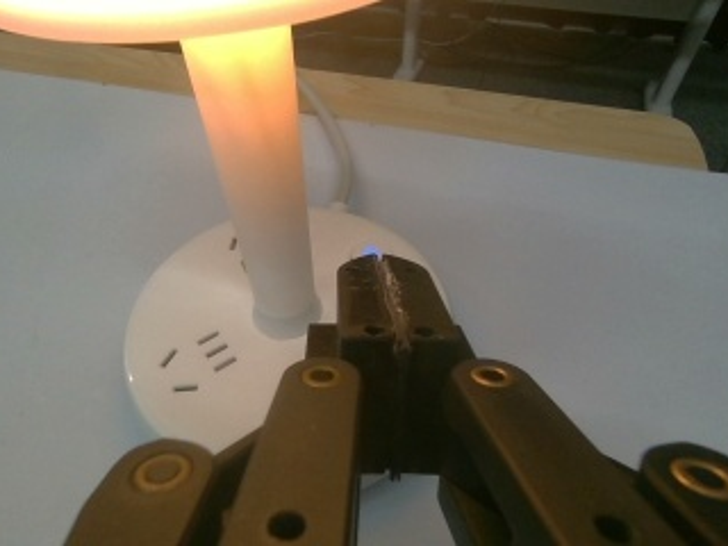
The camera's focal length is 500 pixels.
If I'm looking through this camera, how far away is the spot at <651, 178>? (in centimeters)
The spot at <651, 178> sits about 28 centimeters away.
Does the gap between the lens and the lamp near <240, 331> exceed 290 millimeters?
no
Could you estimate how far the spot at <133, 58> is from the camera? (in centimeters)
I'd say 39 centimeters.
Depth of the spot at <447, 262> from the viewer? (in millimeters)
It's roughly 233 millimeters from the lens.
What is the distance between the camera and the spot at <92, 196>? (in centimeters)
Approximately 26 centimeters.
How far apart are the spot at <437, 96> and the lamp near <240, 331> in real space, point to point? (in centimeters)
About 26 centimeters apart.
